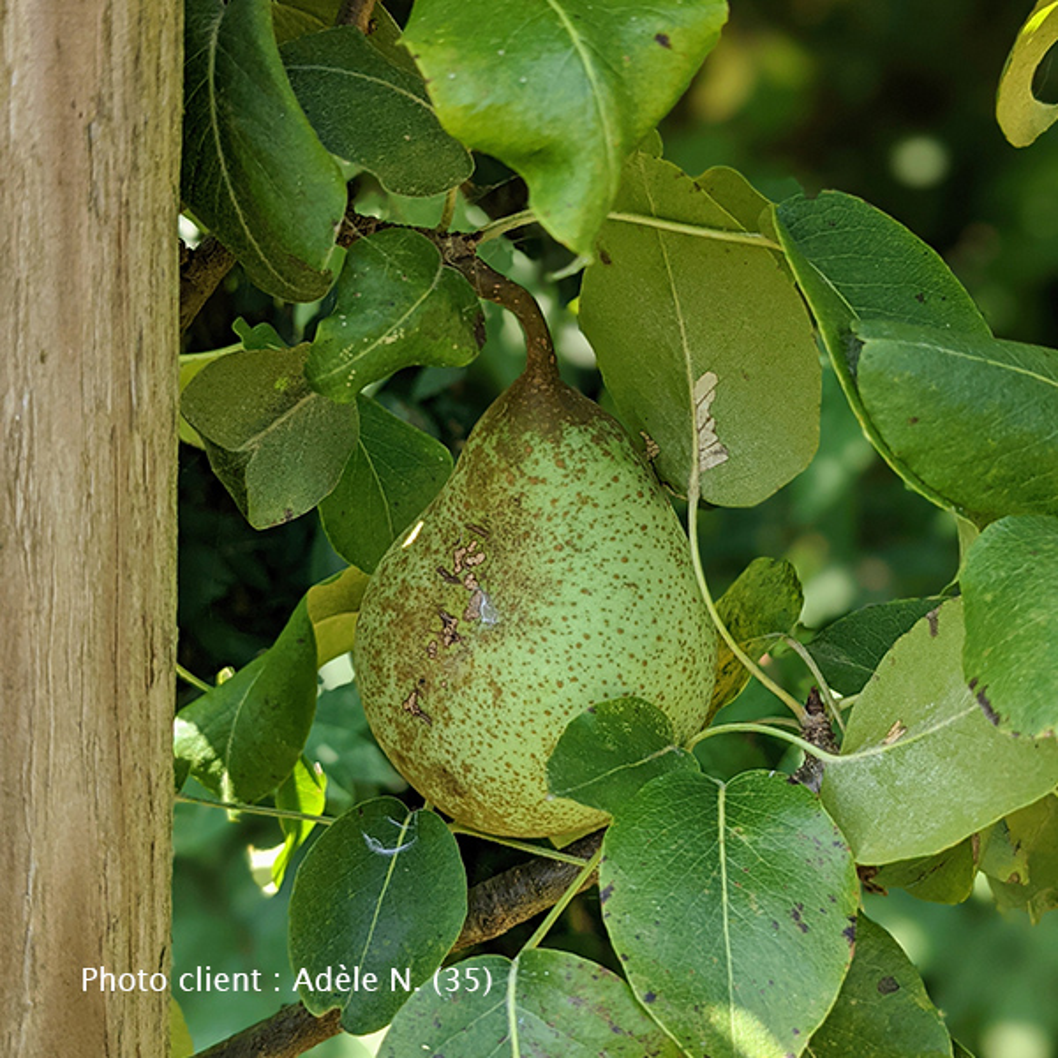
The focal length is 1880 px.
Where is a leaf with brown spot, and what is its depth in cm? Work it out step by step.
Position in the image: (528, 1013)
Edges: (394, 1020), (640, 1013)
Span in the image = √((640 - 394)² + (1020 - 1013)²) = 246 px
Physical span ≈ 4.3 cm
Depth = focal length × physical span / span in the image = 1880 × 4.3 / 246 = 32.9 cm
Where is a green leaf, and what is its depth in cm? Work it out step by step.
Position in the image: (700, 342)
Edges: (626, 166), (764, 498)
Span in the image = √((764 - 626)² + (498 - 166)²) = 360 px
Physical span ≈ 6.8 cm
Depth = focal length × physical span / span in the image = 1880 × 6.8 / 360 = 35.5 cm
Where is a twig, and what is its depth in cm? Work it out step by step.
Position in the image: (480, 926)
Edges: (198, 1057), (600, 845)
Span in the image = √((600 - 198)² + (1057 - 845)²) = 454 px
Physical span ≈ 9.5 cm
Depth = focal length × physical span / span in the image = 1880 × 9.5 / 454 = 39.3 cm
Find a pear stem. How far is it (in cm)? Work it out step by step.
Position in the image: (521, 312)
Edges: (473, 258), (558, 376)
Span in the image = √((558 - 473)² + (376 - 258)²) = 145 px
Physical span ≈ 2.7 cm
Depth = focal length × physical span / span in the image = 1880 × 2.7 / 145 = 35.0 cm
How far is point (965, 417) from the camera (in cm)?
29.8
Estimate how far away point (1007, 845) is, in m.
0.41
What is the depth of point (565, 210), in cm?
26.5
